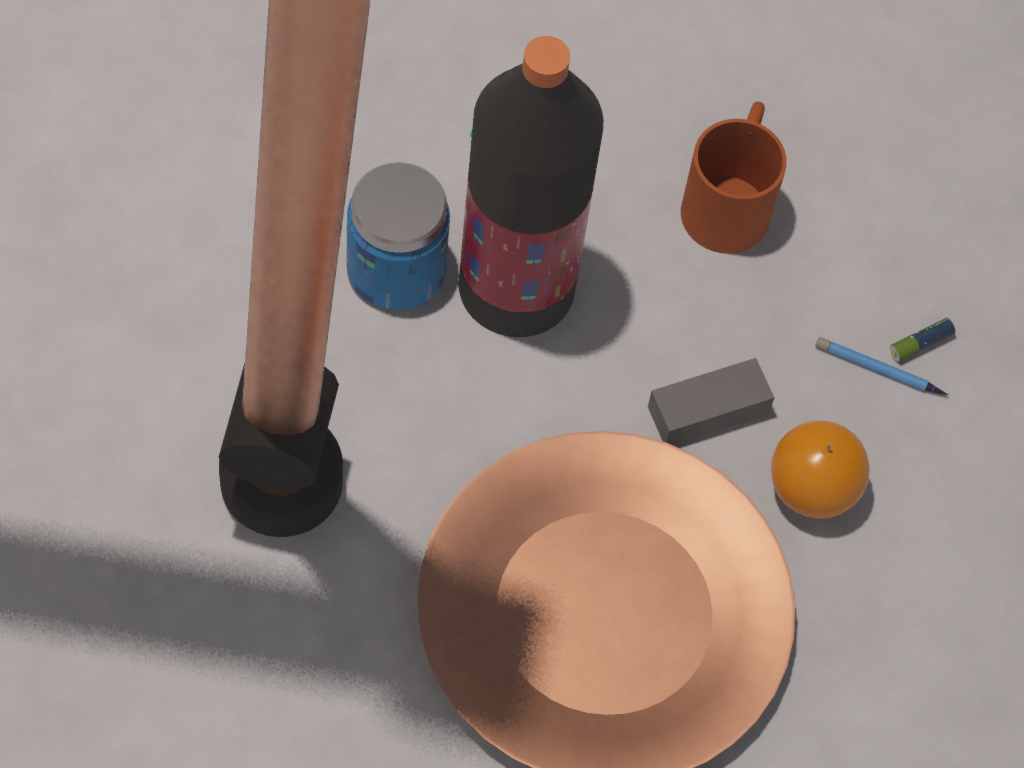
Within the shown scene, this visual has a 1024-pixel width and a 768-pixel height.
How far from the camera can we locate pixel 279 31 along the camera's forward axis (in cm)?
135.5

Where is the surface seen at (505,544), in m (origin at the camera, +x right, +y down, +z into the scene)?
(-0.005, 0.114, 1.890)

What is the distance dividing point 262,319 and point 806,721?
1.643 feet

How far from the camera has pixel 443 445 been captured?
192.9 cm

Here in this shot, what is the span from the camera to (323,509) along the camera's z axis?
6.148 feet

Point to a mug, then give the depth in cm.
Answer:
(733,184), 203.8 cm

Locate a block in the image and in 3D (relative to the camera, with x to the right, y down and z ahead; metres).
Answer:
(710, 402), at (0.144, 0.013, 1.927)

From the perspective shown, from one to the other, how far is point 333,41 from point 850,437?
666mm

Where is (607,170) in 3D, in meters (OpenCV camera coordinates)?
(0.073, -0.164, 2.042)

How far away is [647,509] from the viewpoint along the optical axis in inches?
75.18

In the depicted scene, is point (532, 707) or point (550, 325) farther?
point (550, 325)

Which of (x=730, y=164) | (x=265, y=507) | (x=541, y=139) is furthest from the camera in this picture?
(x=730, y=164)

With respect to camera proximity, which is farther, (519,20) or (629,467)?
(519,20)

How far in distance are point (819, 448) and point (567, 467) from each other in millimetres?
182

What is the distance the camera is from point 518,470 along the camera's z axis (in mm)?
1905

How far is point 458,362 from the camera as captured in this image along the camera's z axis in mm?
1960

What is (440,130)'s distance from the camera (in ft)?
6.721

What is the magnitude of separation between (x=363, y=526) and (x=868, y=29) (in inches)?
23.20

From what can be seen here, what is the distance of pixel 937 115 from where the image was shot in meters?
2.083
